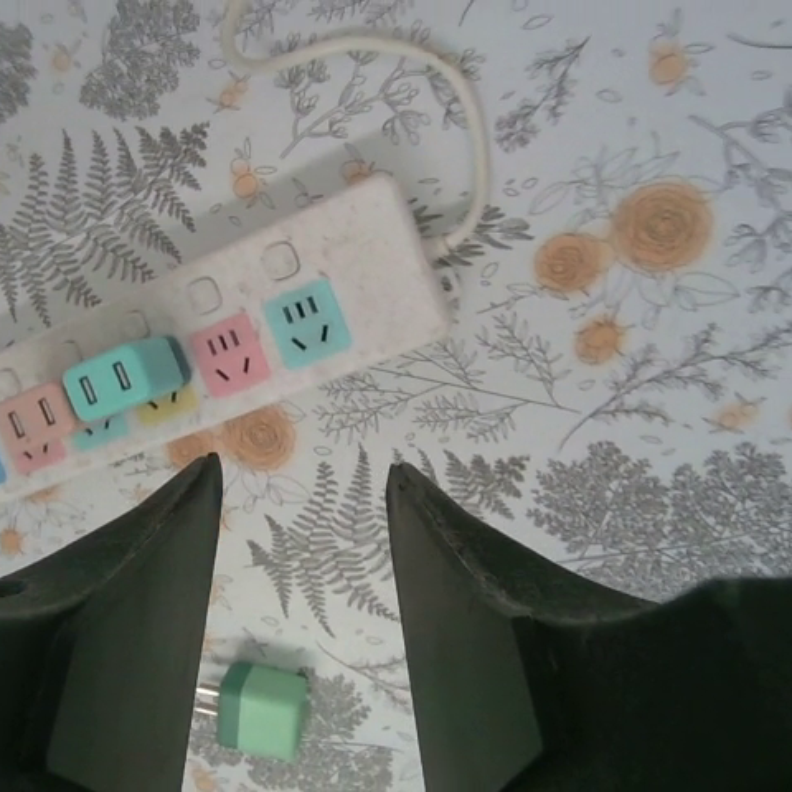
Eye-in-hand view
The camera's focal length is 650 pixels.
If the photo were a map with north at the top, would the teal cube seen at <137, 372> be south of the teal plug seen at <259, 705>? No.
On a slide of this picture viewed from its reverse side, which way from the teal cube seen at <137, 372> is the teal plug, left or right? Left.
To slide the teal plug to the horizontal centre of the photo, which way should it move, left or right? Right.
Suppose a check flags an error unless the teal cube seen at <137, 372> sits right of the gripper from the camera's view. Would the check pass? No.
